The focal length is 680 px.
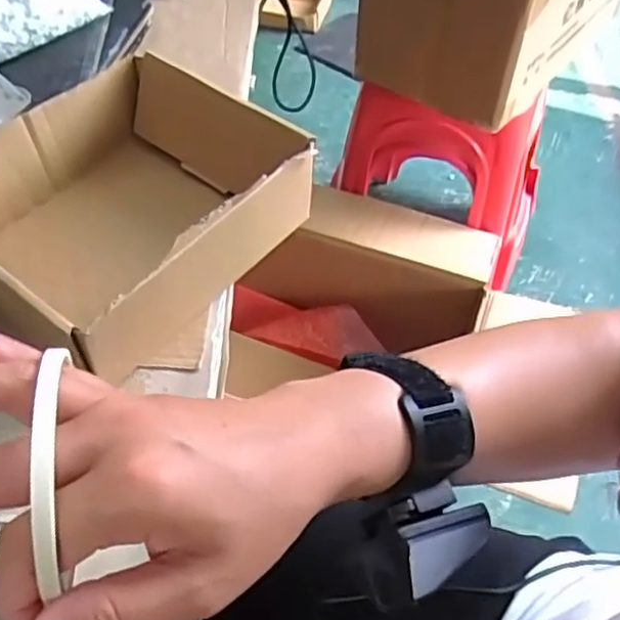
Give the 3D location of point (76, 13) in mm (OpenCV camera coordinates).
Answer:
(-201, -253, 566)

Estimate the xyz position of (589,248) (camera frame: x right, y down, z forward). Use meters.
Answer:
(0.567, -0.127, 1.446)

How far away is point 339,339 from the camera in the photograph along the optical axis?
1148mm

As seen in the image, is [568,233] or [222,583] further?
[568,233]

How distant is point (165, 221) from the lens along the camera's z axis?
508mm

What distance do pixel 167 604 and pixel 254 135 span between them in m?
0.336

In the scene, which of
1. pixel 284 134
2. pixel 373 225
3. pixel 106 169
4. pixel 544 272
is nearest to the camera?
pixel 284 134

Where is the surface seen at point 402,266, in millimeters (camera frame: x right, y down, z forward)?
(141, -68, 1075)

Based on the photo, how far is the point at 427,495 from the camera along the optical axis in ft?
0.952

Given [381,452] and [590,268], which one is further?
[590,268]

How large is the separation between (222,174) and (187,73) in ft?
0.252

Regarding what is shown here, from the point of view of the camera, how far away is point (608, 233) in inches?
57.84

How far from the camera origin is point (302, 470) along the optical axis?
241mm

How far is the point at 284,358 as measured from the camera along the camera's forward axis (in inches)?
45.82

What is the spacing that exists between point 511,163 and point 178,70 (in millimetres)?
751

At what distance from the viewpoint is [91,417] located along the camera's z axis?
0.226 metres

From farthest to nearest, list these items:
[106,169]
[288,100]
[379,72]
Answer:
[288,100] > [379,72] > [106,169]

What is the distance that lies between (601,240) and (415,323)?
577 millimetres

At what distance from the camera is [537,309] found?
1.024 meters

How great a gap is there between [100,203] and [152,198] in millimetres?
40

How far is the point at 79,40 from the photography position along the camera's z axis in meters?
0.562

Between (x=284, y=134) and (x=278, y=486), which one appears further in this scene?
(x=284, y=134)

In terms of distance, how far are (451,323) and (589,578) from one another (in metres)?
0.646
